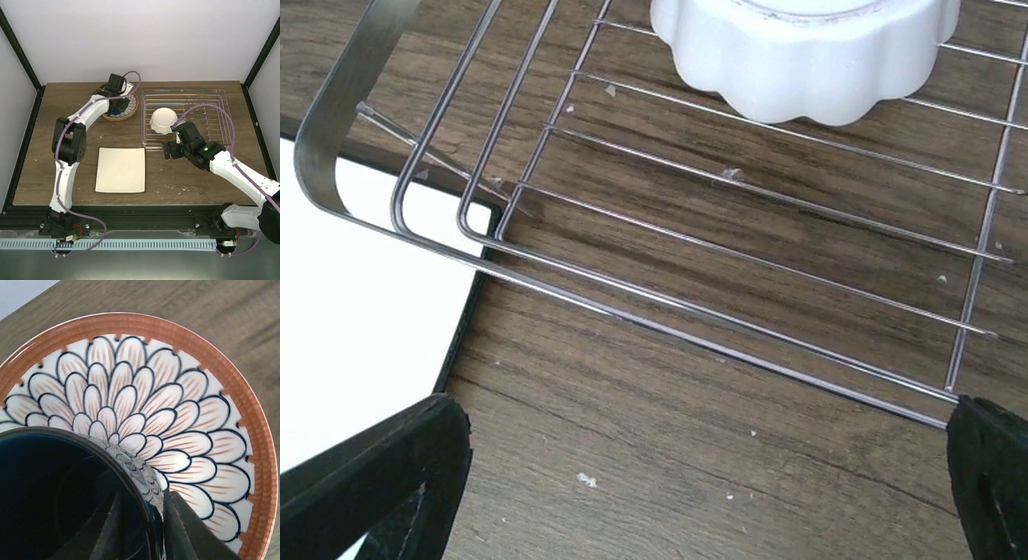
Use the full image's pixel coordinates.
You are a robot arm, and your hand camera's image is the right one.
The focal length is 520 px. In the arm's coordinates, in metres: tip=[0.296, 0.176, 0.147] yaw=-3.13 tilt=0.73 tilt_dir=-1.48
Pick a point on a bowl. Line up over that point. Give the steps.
Bowl: at (808, 20)
Going straight down, the gripper lands at: (727, 411)
Error right in the picture: about 0.033 m
Error up in the picture: about 0.136 m
Picture right, in the arm's axes = (cos(yaw), sin(yaw)) = (cos(-3.13), sin(-3.13)) = (-1.000, -0.012)
Picture up, in the arm's axes = (-sin(yaw), cos(yaw)) = (0.012, -1.000)
Move = error right * picture right + error up * picture up = 0.033 * (-1.000, -0.012) + 0.136 * (0.012, -1.000) = (-0.031, -0.136) m
Goal = tip + move = (0.296, 0.176) + (-0.031, -0.136) = (0.265, 0.040) m
Distance to move = sqrt((-0.031)^2 + (-0.136)^2) = 0.139 m
Lined up before the move (within 0.02 m)? 0.139 >= 0.02, so no
